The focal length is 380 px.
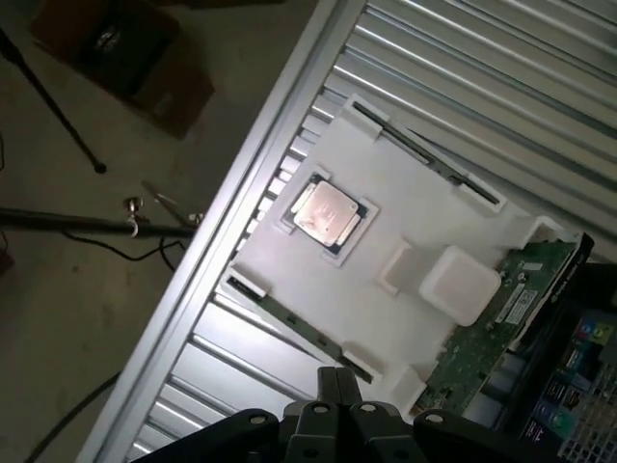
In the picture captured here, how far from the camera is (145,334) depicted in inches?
12.74

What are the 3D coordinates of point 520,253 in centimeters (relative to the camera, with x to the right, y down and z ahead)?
(16.0, 1.3, 28.4)

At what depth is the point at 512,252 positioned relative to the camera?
294 mm

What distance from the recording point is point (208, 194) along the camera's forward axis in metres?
1.188

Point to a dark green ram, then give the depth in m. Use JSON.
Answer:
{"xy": [300, 329], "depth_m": 0.295}

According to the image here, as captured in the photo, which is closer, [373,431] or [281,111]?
[373,431]

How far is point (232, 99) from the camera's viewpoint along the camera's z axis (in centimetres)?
120.4

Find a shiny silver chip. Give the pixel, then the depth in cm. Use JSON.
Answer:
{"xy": [327, 215], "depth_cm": 30.2}

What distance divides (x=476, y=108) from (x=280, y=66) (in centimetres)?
100.5

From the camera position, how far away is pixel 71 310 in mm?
1198

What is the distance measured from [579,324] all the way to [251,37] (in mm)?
1229

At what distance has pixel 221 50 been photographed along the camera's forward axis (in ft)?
3.998

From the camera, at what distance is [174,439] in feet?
1.056

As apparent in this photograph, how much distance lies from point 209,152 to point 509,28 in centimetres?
100.3

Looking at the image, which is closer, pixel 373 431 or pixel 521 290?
pixel 373 431

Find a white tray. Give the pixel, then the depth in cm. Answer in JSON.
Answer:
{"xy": [405, 222], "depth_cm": 31.3}

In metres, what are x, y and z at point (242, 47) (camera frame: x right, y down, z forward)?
(-0.210, -0.606, 1.214)

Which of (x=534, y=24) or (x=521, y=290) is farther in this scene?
(x=534, y=24)

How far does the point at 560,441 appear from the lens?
257mm

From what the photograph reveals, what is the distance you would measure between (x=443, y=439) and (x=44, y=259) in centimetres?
142.5
